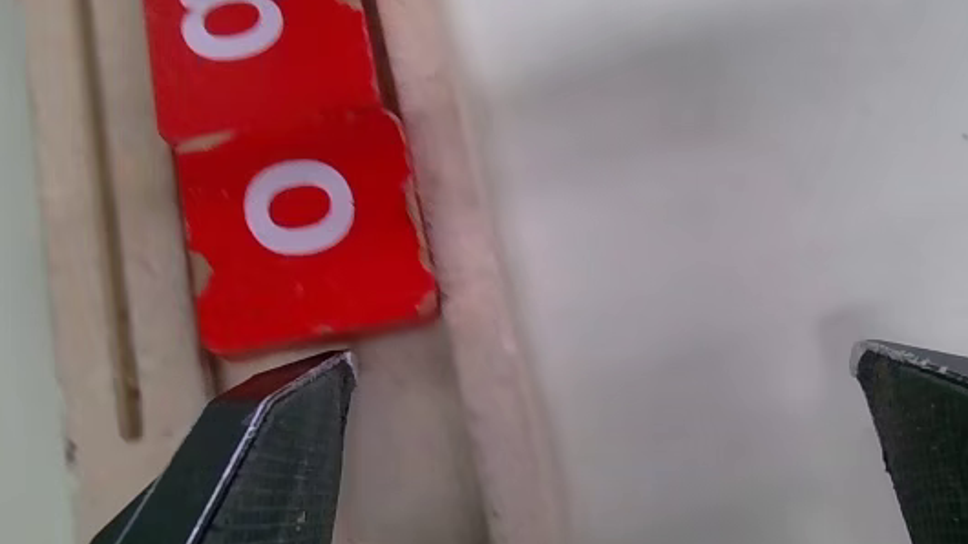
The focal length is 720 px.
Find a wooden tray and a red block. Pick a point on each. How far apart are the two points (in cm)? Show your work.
Wooden tray: at (448, 521), depth: about 9.5 cm
Red block: at (256, 28), depth: about 10.4 cm
Offset across the image: about 7.5 cm
Depth offset = 10.4 - 9.5 = 0.9 cm
Straight-line distance = sqrt(offset across the image^2 + depth offset^2) = sqrt(7.5^2 + 0.9^2) = 7.6 cm
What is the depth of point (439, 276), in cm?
10.3
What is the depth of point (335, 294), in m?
0.097
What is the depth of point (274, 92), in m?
0.102
